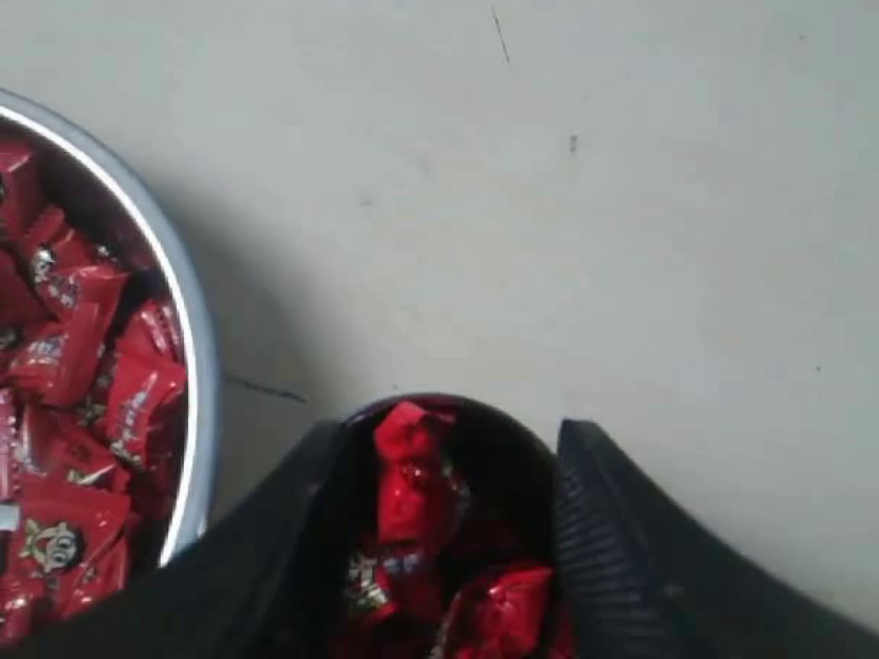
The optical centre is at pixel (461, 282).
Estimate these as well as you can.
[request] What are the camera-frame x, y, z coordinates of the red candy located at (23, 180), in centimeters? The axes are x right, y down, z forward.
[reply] [-13.2, -3.0, 21.7]
